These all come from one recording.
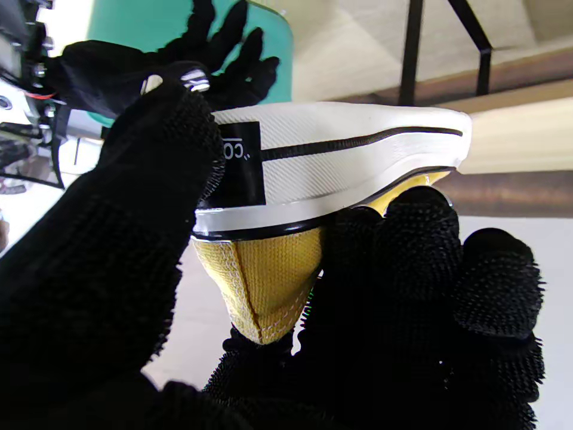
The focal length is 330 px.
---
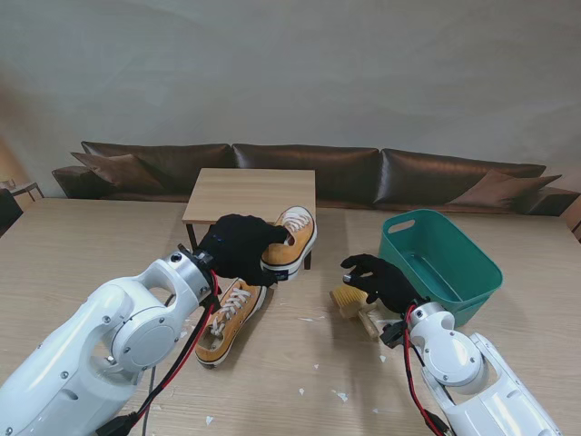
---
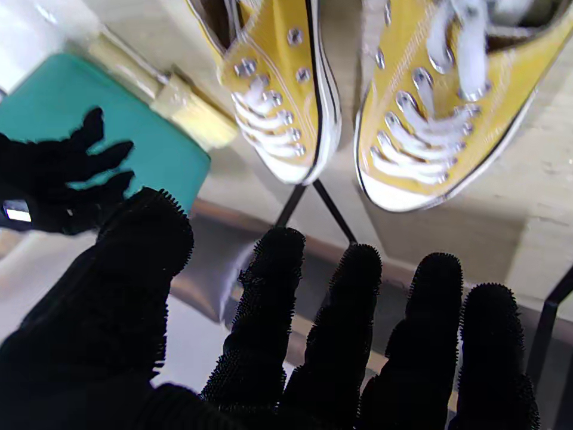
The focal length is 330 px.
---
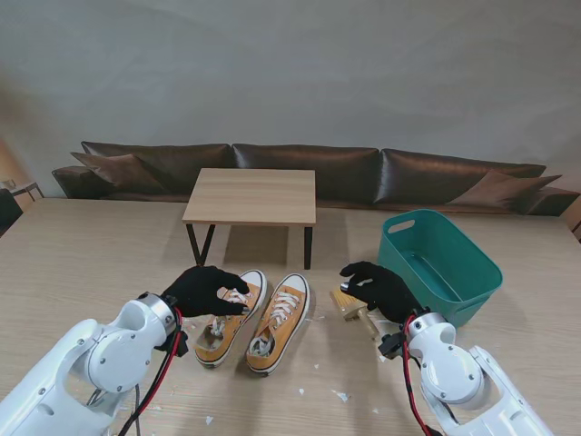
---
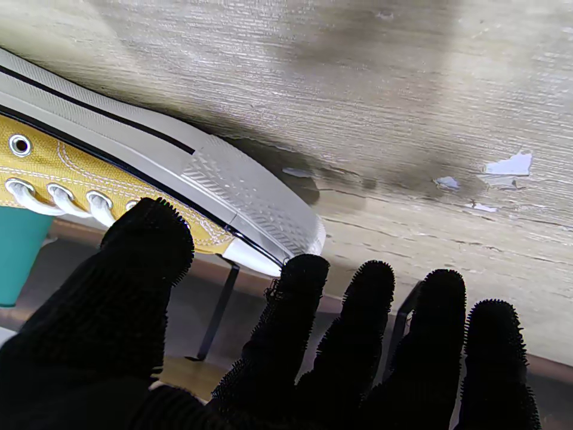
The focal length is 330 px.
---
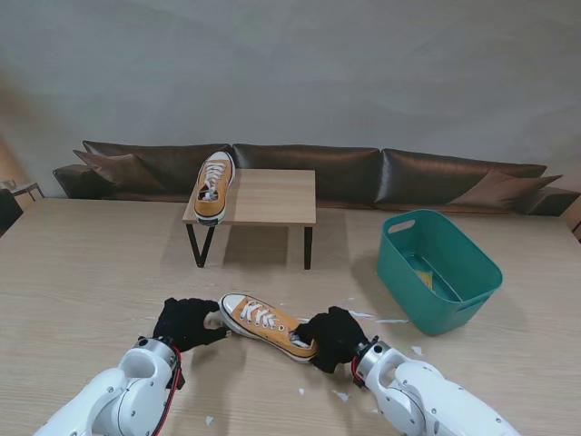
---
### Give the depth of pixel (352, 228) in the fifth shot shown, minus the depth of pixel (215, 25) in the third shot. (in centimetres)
4.0 cm.

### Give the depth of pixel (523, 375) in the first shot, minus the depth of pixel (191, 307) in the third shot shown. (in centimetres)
-53.6 cm.

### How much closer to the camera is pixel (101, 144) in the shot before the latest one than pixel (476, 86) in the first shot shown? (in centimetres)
31.6 cm.

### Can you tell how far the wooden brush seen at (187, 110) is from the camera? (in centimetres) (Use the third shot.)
About 37.2 cm.

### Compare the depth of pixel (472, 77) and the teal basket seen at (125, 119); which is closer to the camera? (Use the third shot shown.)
Pixel (472, 77).

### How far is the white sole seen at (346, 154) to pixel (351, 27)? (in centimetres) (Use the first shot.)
About 39.5 cm.

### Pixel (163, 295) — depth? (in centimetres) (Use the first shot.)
About 6.4 cm.

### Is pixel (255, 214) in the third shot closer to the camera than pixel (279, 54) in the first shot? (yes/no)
No.

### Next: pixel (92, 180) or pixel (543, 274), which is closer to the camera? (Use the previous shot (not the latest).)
Pixel (92, 180).

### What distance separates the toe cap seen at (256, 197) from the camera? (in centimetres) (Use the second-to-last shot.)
About 14.3 cm.

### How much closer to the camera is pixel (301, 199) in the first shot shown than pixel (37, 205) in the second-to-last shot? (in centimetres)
7.3 cm.

